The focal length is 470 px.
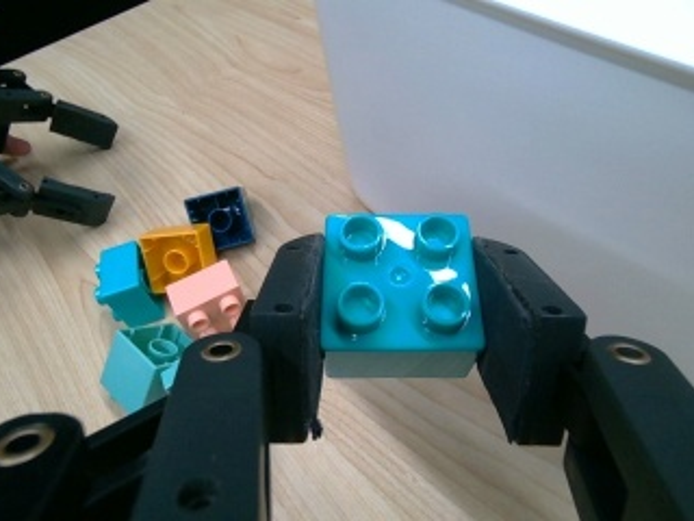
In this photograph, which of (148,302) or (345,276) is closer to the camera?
(345,276)

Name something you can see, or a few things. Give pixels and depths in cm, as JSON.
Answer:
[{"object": "teal four-stud brick", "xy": [400, 285], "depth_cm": 10.3}, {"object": "white bin", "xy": [595, 140], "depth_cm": 11.9}, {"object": "dark blue brick", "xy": [222, 220], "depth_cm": 27.5}]

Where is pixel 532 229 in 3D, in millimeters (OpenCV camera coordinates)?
(64, -11, 162)

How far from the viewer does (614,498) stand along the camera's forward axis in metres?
0.06

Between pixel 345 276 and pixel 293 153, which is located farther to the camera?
pixel 293 153

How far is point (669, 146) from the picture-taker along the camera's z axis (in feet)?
0.34

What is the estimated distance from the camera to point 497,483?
0.604 ft

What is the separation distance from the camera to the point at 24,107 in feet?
1.03

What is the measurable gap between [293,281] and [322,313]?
0.01m

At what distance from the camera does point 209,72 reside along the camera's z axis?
0.41 metres

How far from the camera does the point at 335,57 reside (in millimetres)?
201

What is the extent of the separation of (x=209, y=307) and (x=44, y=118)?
21.9 cm

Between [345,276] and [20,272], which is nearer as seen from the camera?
[345,276]

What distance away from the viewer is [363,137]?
223 millimetres

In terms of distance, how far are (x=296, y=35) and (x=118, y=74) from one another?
6.40 inches

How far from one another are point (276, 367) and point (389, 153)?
15.0 centimetres

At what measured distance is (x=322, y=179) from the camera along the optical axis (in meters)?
0.30

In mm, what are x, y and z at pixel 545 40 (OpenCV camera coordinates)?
(48, -54, 113)
